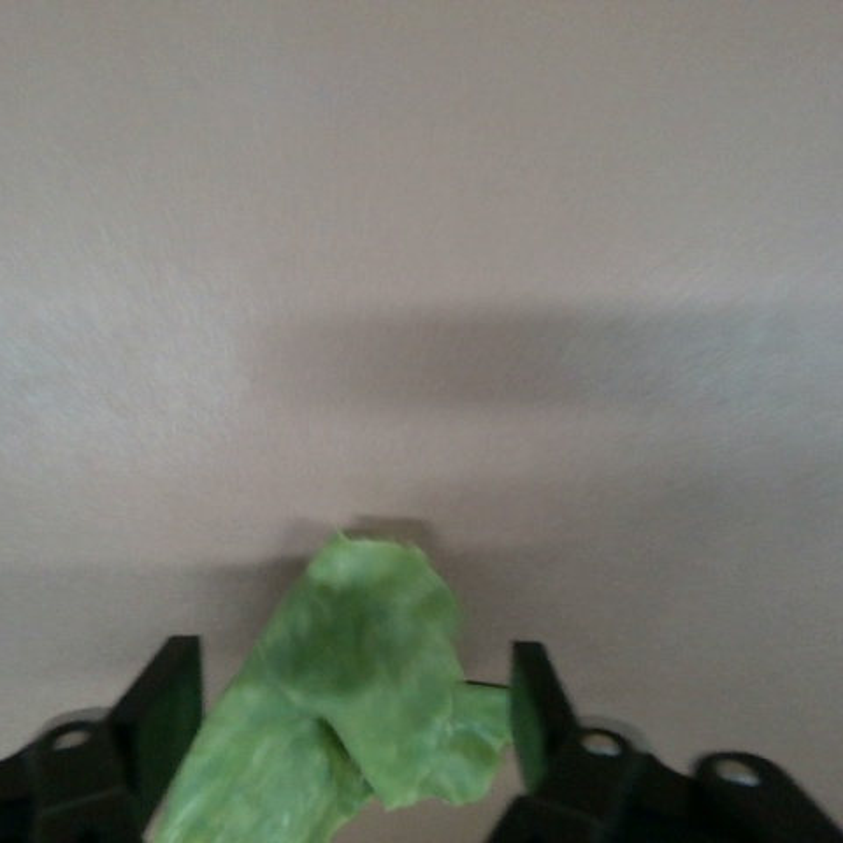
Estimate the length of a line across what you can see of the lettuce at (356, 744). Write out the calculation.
Real size ≈ 7.1 cm
Opposite edges: (241, 668), (445, 802)
Size in the image = √((445 − 241)² + (802 − 668)²) = 244 px
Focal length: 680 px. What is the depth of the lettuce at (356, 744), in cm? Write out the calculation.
Distance from the camera = focal length × real size / size in the image = 680 × 7.1 / 244 = 19.8 cm
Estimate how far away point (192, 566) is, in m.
0.193
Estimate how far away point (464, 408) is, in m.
0.193
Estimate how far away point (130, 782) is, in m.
0.106
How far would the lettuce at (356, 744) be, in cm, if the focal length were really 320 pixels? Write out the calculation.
Distance from the camera = focal length × real size / size in the image = 320 × 7.1 / 244 = 9.3 cm
